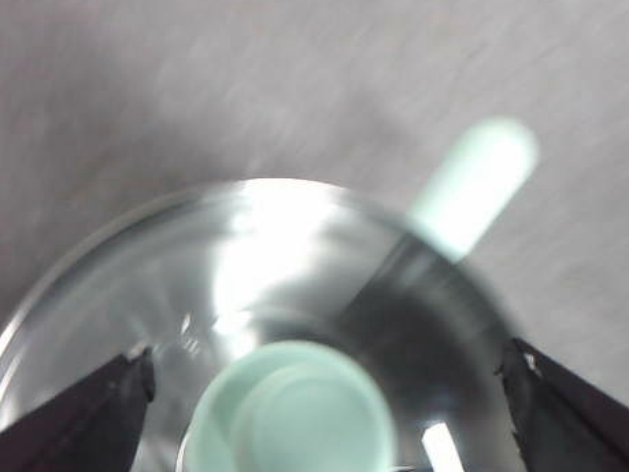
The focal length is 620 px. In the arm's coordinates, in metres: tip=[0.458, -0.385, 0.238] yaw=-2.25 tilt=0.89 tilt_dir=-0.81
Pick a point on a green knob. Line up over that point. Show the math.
Green knob: pixel (288, 439)
Where the gripper would land: (321, 382)
Gap right in the image ~ -0.006 m
Gap up in the image ~ -0.011 m
Image right, in the arm's axes = (cos(yaw), sin(yaw)) = (cos(-2.25), sin(-2.25)) = (-0.628, -0.778)
Image up, in the arm's axes = (-sin(yaw), cos(yaw)) = (0.778, -0.628)
Move = gap right * image right + gap up * image up = -0.006 * (-0.628, -0.778) + (-0.011) * (0.778, -0.628) = (-0.005, 0.012) m
Goal = tip + move = (0.458, -0.385) + (-0.005, 0.012) = (0.453, -0.373) m
Length of the move = sqrt((-0.005)**2 + 0.012**2) = 0.013 m
Lined up before moving (within 0.02 m)? 0.013 < 0.02, so yes
